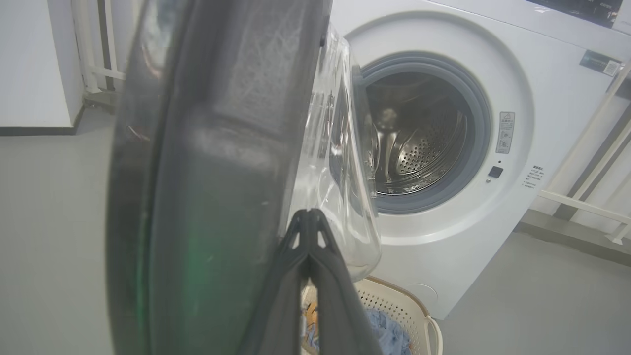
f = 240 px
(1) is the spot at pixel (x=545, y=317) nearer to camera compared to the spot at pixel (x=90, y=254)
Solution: Nope.
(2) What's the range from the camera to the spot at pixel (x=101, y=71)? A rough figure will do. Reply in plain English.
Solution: Depth: 150 centimeters.
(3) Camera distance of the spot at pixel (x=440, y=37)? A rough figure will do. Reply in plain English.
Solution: Maybe 42 centimeters.
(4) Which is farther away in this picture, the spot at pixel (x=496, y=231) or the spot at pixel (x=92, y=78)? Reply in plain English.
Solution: The spot at pixel (x=92, y=78) is deeper.
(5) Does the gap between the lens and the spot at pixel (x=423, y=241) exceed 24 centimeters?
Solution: Yep.
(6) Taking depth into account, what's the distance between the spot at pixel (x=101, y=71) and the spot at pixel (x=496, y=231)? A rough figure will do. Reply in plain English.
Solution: I'd say 221 centimeters.
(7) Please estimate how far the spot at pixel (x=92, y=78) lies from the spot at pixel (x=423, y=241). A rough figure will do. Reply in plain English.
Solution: They're about 215 centimeters apart.
